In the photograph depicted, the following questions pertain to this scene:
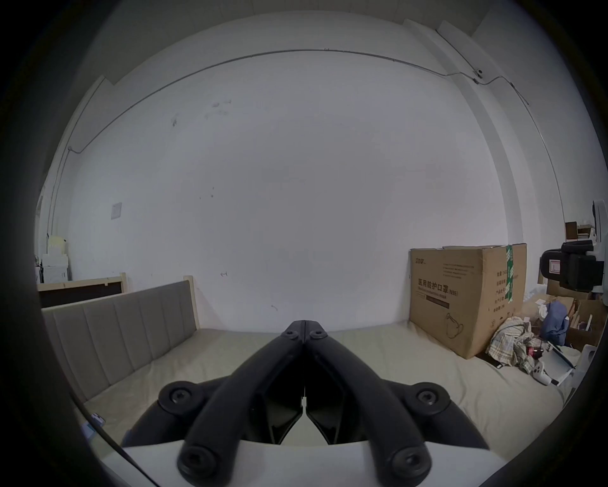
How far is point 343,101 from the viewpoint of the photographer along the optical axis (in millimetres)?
1131

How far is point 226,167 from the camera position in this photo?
1.129 m

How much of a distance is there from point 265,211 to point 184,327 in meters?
0.919

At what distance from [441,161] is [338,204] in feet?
3.308

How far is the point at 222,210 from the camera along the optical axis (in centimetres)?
111.5

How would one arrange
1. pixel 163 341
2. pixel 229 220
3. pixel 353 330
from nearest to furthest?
pixel 163 341 < pixel 353 330 < pixel 229 220

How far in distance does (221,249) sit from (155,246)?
25.11 inches

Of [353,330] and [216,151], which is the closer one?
[353,330]

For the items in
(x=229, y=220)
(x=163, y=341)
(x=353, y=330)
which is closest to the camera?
(x=163, y=341)

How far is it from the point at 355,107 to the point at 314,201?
88.8cm

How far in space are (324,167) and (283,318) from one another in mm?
1014

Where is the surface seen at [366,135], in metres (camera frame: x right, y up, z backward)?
(0.455, 0.802, -1.117)

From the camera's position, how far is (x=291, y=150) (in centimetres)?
112.3

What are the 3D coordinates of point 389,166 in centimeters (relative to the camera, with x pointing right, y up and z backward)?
(59.8, 54.8, -110.5)

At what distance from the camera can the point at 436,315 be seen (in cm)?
75.7

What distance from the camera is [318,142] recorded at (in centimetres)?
112.2

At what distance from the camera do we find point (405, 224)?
3.577 feet

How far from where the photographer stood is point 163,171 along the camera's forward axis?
3.739ft

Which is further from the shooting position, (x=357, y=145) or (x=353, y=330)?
(x=357, y=145)

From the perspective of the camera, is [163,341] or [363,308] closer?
[163,341]

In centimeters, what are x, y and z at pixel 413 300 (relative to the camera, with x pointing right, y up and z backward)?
(72.9, -37.7, -102.2)

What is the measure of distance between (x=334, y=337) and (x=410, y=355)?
0.449 metres

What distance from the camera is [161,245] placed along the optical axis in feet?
3.638
